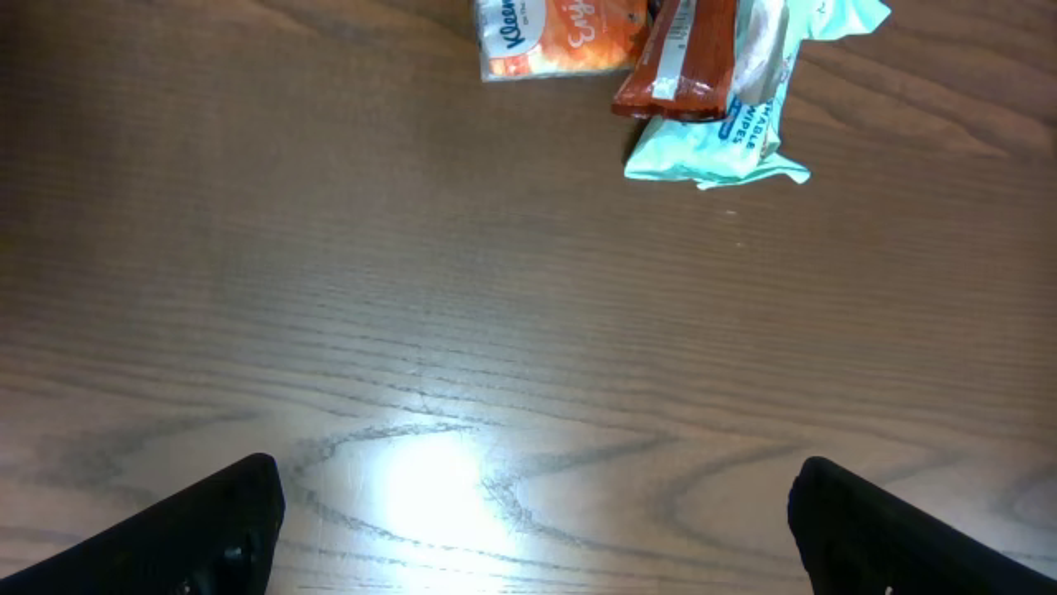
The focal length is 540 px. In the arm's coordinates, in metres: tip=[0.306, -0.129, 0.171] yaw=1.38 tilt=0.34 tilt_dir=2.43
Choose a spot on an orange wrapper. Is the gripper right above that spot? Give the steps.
Orange wrapper: pixel (549, 38)
Where the gripper would land: (469, 306)
Gap right in the picture ~ 0.031 m
Gap up in the picture ~ 0.119 m
Picture right, in the arm's axes = (cos(yaw), sin(yaw)) = (cos(1.38), sin(1.38)) = (0.190, 0.982)
Picture up, in the arm's axes = (-sin(yaw), cos(yaw)) = (-0.982, 0.190)
Move = gap right * picture right + gap up * picture up = 0.031 * (0.190, 0.982) + 0.119 * (-0.982, 0.190) = (-0.111, 0.053) m
Target = tip + move = (0.306, -0.129) + (-0.111, 0.053) = (0.195, -0.076) m
Length of the move = sqrt((-0.111)**2 + 0.053**2) = 0.123 m
Lined up (within 0.02 m)? 0.123 >= 0.02, so no
